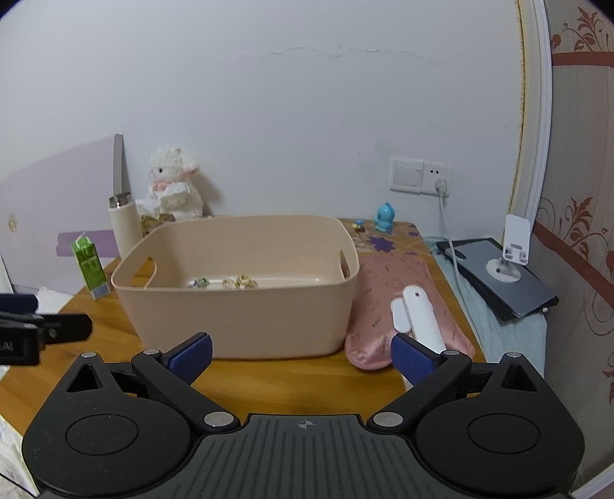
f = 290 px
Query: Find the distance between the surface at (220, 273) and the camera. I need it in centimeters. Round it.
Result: 48 centimeters, roughly.
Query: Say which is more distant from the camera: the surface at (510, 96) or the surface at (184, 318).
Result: the surface at (510, 96)
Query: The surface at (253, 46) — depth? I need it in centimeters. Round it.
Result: Its depth is about 55 centimeters.
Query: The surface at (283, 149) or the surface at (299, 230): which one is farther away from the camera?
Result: The surface at (283, 149) lies farther out.
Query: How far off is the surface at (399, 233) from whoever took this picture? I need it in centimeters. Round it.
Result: Maybe 68 centimeters.
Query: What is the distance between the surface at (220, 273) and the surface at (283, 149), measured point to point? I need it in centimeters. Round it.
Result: That's roughly 38 centimeters.
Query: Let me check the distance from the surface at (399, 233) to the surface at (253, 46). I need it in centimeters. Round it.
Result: It's about 60 centimeters.
